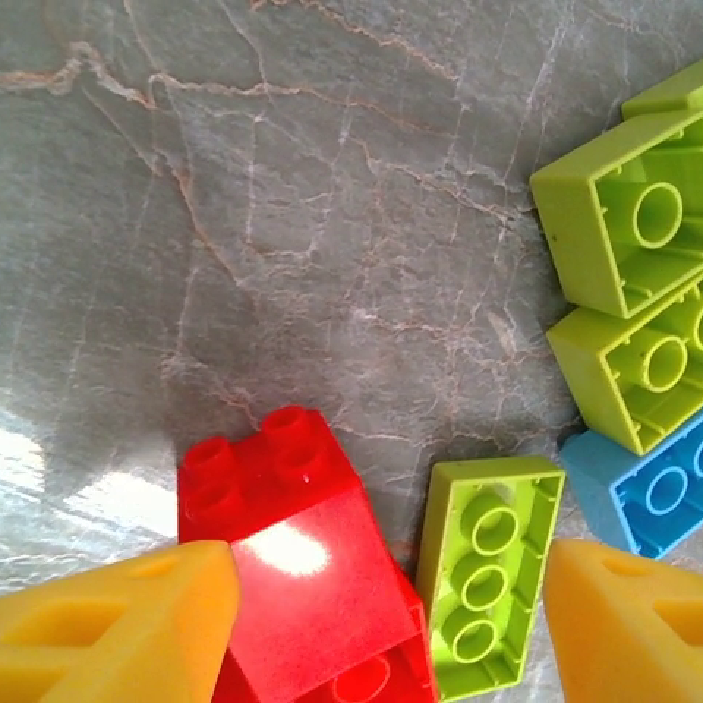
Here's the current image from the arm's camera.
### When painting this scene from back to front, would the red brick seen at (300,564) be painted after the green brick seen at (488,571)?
yes

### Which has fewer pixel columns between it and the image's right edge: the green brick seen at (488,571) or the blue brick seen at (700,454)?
the blue brick

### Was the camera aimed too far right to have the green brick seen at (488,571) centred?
no

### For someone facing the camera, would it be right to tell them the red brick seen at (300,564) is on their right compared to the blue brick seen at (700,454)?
yes

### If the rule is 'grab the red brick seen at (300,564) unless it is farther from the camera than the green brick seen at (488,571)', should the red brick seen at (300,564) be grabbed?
yes

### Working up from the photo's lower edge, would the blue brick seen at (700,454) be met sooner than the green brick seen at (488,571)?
no

